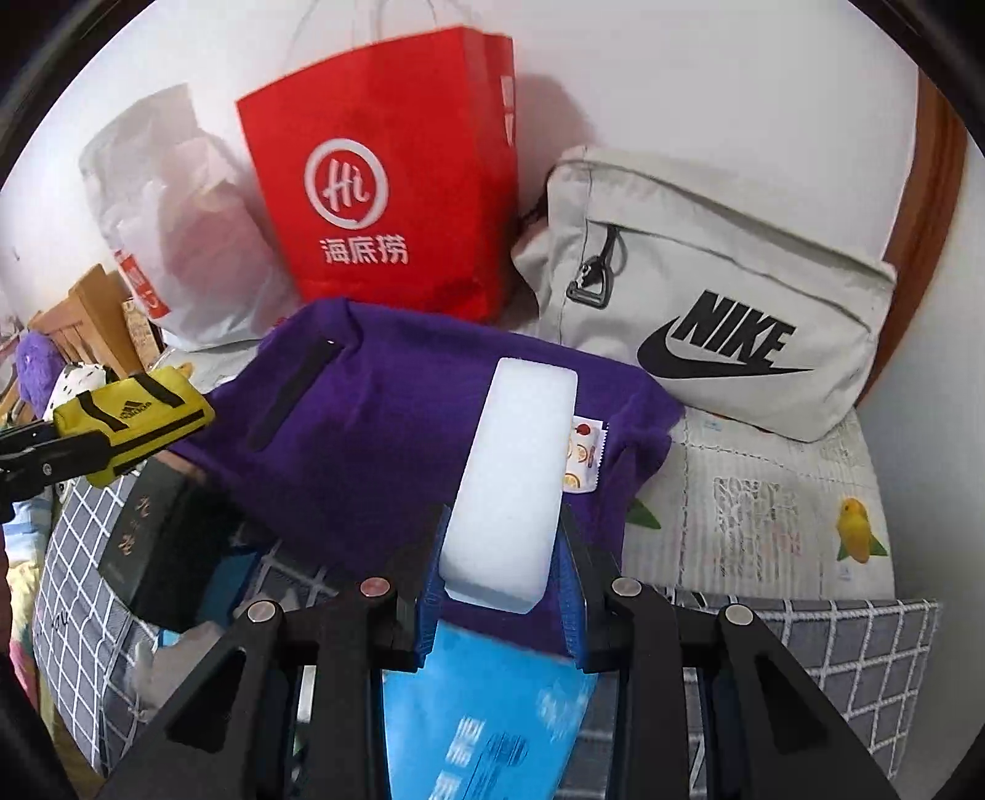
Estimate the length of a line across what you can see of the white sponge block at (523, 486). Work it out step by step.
Real size ≈ 2.9 cm
Endpoints: (463, 475), (561, 494)
Size in pixels = √((561 - 463)² + (494 - 475)²) = 100 px
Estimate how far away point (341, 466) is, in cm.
26.1
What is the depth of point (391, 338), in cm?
33.6
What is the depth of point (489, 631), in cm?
15.0
